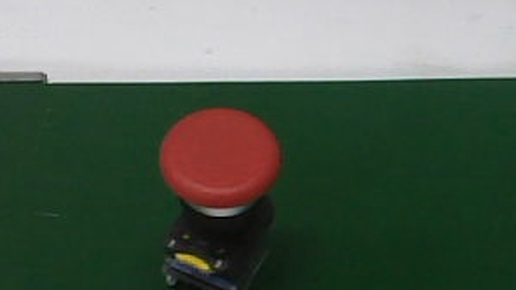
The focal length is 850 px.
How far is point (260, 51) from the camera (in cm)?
49.1
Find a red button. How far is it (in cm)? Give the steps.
Location: (220, 156)
Endpoints: (161, 158), (279, 158)
Size in pixels = 279 − 161 = 118 px
True size ≈ 3.8 cm
Depth = focal length × true size / size in pixels = 850 × 3.8 / 118 = 27.4 cm
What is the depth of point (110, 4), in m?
0.50
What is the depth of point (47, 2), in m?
0.50
